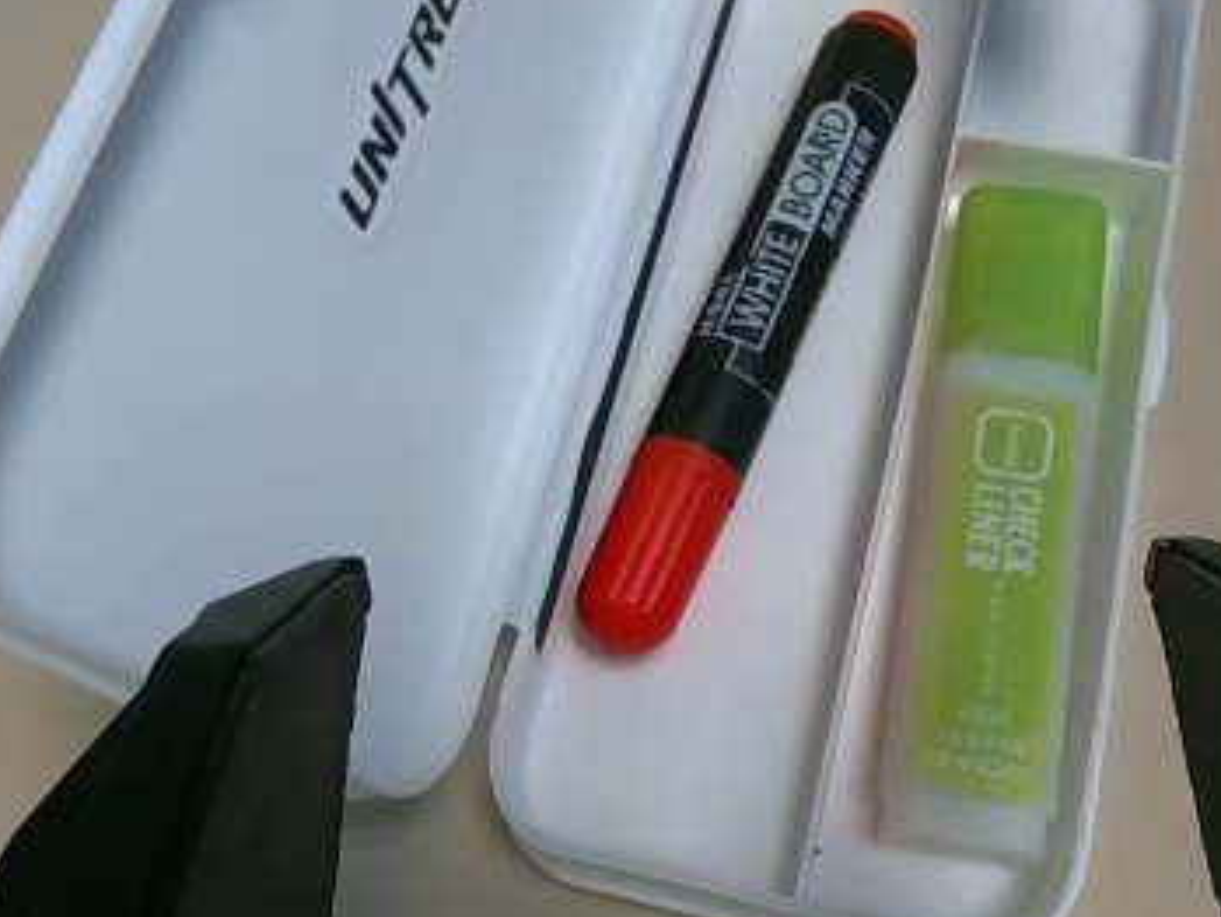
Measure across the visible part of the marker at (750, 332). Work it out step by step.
Real size ≈ 1.6 cm
Endpoints: (704, 313), (797, 353)
Size in the image = √((797 - 704)² + (353 - 313)²) = 101 px
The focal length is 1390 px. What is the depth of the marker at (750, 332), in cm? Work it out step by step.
Depth = focal length × real size / size in the image = 1390 × 1.6 / 101 = 22.0 cm
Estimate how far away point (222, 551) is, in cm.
16.6
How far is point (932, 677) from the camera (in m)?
0.202
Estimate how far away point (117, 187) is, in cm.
15.2
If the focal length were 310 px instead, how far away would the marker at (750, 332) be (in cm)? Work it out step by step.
Depth = focal length × real size / size in the image = 310 × 1.6 / 101 = 4.9 cm
